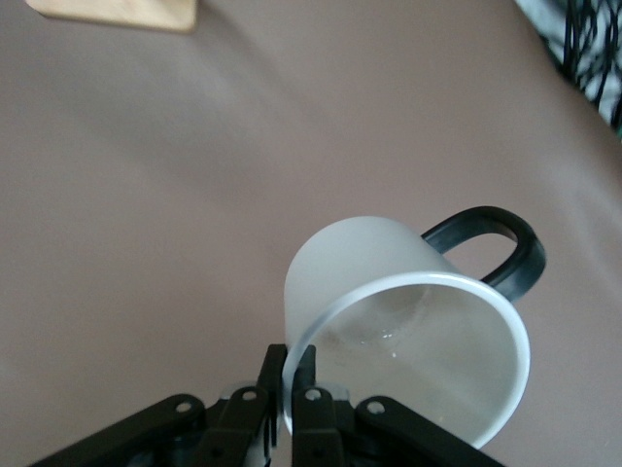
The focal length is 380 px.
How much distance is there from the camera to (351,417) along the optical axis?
0.113 metres

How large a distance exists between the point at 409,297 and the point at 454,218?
5.1cm

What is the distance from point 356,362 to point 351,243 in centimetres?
8.3

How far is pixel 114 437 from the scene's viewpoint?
9.6cm

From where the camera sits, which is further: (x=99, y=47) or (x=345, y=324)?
(x=99, y=47)

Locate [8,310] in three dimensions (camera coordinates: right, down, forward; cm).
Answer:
(-34.6, 8.3, 42.3)

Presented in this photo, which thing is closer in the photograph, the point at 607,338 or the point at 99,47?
the point at 99,47

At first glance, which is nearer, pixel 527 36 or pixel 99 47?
pixel 99 47

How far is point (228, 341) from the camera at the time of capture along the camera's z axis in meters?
0.456

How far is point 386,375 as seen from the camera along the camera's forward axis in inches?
7.77

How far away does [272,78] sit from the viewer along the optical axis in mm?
407

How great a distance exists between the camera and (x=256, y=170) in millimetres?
423

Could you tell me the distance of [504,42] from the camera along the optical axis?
425 mm

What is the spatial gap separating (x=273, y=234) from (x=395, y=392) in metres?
0.277

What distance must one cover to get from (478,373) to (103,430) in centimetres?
14.5

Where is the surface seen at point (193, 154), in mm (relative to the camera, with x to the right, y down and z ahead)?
(-132, -92, 413)

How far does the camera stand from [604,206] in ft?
1.554
